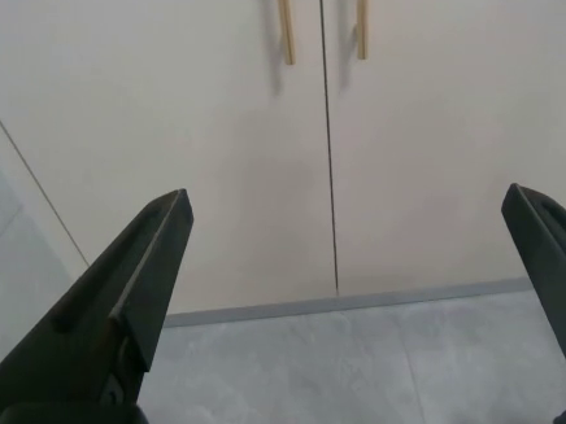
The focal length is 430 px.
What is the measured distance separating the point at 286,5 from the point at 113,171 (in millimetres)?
303

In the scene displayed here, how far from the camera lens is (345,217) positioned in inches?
25.09

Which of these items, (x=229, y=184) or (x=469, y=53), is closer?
(x=469, y=53)

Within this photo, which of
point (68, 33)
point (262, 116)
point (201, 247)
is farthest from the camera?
point (201, 247)

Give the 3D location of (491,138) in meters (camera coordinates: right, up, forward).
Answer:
(0.286, 0.102, 0.555)

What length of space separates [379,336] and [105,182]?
0.558m

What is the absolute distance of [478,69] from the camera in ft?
1.617

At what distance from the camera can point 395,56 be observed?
0.481 m

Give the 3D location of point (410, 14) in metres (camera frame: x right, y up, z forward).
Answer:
(0.140, 0.216, 0.451)

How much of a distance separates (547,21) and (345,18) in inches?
9.26

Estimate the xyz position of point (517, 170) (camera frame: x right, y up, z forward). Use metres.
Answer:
(0.345, 0.061, 0.591)

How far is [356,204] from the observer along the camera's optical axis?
0.621 metres

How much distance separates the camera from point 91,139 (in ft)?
1.735

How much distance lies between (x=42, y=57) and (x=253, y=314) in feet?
1.884

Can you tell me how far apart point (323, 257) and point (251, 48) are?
35.3 cm

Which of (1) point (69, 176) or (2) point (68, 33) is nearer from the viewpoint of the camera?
(2) point (68, 33)

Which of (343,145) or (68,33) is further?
(343,145)

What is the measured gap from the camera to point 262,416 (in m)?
0.711

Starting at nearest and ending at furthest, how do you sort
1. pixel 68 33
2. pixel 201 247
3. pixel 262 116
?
1. pixel 68 33
2. pixel 262 116
3. pixel 201 247

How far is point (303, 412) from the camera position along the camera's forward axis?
2.323 feet

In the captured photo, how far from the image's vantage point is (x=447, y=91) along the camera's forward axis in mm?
511

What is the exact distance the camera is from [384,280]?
73.8 cm

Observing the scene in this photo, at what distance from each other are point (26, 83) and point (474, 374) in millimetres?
795
